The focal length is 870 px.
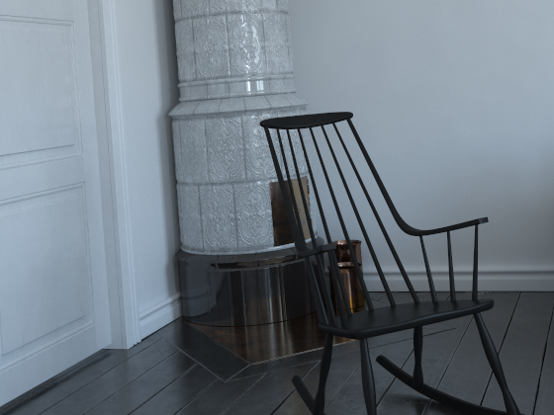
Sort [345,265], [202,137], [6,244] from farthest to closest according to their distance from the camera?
[345,265], [202,137], [6,244]

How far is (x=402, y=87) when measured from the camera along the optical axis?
4565 millimetres

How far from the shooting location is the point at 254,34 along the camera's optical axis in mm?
4230

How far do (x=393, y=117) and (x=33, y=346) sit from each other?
83.6 inches

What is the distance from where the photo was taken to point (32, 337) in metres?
3.59

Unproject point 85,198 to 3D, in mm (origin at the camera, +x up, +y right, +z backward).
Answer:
(46, -849, -3936)

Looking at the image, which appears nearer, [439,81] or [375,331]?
[375,331]

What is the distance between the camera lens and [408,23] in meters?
4.50

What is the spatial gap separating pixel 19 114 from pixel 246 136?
1.15 meters

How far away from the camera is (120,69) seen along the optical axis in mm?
4048

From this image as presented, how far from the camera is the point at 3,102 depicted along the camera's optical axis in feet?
11.1

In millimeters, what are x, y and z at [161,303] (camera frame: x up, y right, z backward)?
(-460, -563, -4429)

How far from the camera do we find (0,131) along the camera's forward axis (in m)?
3.38

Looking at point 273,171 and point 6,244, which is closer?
point 6,244

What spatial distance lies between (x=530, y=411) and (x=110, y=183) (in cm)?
205

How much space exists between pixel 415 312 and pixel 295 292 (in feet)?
5.27

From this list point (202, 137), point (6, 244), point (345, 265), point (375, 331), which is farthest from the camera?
point (345, 265)

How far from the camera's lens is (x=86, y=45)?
3.93 meters

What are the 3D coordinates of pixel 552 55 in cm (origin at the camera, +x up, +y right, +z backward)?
(75, 138, -428)

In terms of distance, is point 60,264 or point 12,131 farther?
point 60,264

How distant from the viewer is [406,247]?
15.4 ft

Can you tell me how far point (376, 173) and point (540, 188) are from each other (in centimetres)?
151

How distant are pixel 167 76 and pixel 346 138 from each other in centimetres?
102
